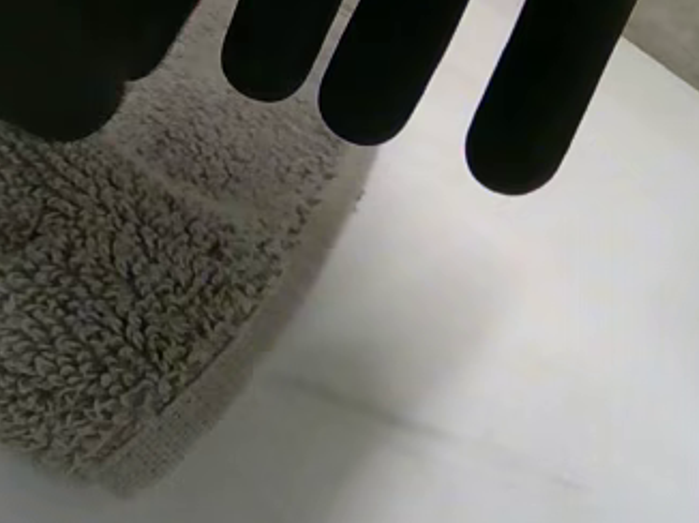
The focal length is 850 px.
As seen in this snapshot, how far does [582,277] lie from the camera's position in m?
0.283

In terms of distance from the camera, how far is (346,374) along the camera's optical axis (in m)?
0.195

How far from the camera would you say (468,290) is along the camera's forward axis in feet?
0.796

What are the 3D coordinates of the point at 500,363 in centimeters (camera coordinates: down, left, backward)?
(2.6, -3.8, -22.8)

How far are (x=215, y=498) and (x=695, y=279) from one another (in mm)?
233

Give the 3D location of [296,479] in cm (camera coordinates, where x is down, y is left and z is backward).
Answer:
(4.2, 1.1, -17.0)

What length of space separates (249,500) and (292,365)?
36 millimetres

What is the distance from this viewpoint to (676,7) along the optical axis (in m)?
0.595

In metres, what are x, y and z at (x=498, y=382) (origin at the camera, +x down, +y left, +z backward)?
(0.030, -0.037, -0.223)

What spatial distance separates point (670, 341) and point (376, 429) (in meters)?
0.134

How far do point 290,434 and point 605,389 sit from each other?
0.350 ft

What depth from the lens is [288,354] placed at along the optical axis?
7.51 inches

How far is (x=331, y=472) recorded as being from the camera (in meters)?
0.175

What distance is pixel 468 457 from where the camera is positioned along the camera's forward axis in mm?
198

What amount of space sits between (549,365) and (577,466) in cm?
3.1

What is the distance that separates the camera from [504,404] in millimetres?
218

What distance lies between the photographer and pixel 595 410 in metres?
0.235

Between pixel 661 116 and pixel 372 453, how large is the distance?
37.3 cm
